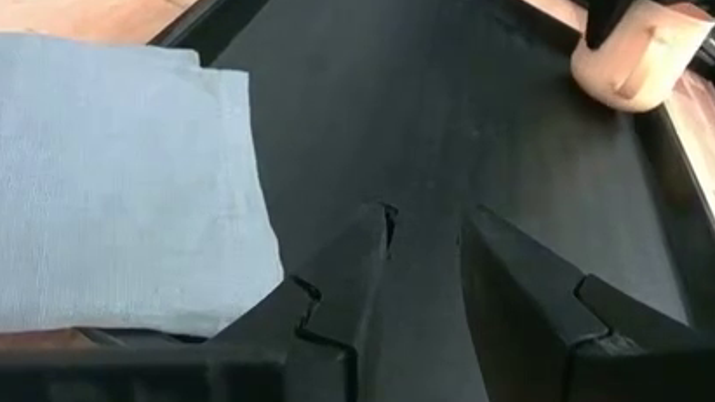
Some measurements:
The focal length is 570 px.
The sideways correction needed to align the end effector with the grey cloth napkin at (46, 202) is 0.120m to the left.
The distance between the camera and the tray at (425, 115) comes out to 0.350m.
Along where the gripper points, the separation between its tips and the grey cloth napkin at (46, 202) is 0.069m.
